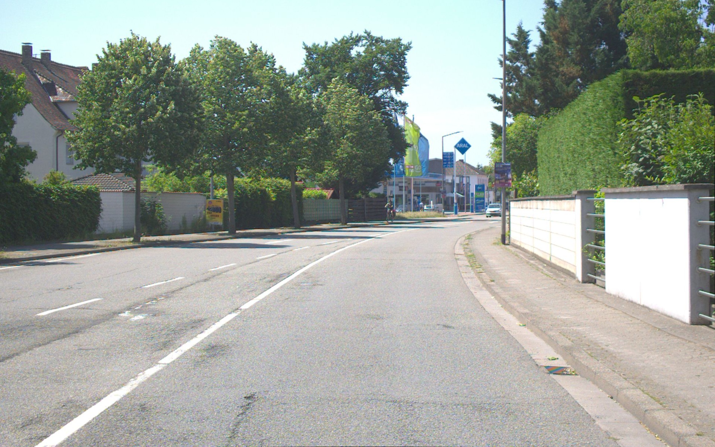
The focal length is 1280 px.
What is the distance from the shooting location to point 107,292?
21.3 m

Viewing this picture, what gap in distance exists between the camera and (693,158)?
1565 cm

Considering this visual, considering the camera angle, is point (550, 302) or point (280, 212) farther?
point (280, 212)

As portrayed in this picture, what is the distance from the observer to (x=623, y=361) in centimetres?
1174

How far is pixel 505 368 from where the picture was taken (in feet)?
38.6

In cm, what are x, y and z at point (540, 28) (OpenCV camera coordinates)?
(911, -929, 6274)

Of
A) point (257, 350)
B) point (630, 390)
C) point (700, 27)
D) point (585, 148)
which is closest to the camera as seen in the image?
point (630, 390)

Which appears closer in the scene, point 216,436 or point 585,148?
point 216,436

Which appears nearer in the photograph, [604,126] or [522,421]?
[522,421]

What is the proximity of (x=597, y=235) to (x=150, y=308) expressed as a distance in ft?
27.1

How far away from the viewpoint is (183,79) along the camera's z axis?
43934mm

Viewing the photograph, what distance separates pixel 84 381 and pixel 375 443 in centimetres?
362

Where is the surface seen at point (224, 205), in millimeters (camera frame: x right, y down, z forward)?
(-6511, -687, 63565)

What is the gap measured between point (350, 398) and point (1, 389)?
2.83 metres

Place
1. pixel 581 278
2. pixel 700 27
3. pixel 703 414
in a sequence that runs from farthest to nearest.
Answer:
pixel 700 27
pixel 581 278
pixel 703 414

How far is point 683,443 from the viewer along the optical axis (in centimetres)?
793

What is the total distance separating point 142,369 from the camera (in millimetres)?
11600

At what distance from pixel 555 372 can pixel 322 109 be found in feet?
188

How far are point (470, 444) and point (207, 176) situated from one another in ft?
197

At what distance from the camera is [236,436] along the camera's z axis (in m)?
8.24

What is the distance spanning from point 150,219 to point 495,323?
3060 centimetres

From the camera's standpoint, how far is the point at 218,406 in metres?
9.55

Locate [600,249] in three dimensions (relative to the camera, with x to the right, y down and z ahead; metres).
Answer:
(4.26, 0.52, 22.16)
